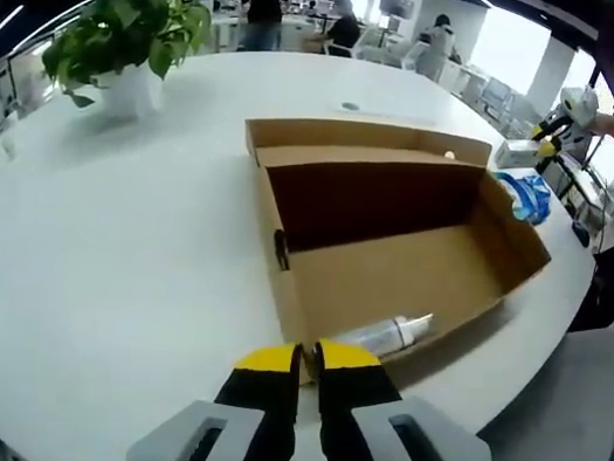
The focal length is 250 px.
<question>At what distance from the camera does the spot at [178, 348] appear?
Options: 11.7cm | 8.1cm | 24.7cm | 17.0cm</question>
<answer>17.0cm</answer>
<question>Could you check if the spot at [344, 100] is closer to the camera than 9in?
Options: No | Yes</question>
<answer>No</answer>
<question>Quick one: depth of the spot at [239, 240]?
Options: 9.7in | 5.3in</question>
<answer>9.7in</answer>
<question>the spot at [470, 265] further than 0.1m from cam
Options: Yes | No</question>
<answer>Yes</answer>
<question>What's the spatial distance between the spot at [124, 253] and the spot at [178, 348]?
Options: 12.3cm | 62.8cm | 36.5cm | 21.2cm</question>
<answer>12.3cm</answer>
